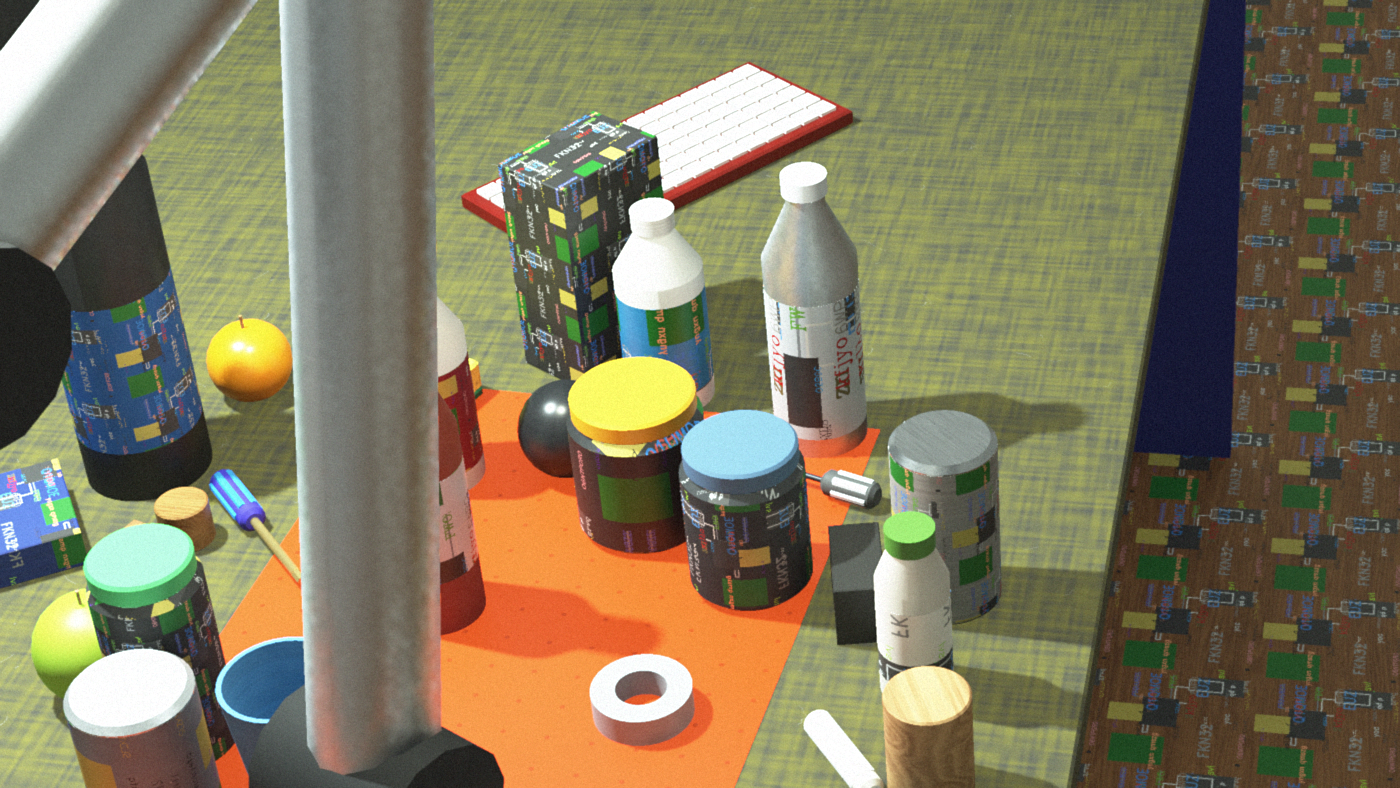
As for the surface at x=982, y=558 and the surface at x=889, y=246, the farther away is the surface at x=889, y=246.
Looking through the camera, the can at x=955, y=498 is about 5.3 feet away.
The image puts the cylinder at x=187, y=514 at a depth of 5.9 feet.
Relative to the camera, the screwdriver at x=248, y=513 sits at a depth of 5.9 feet.
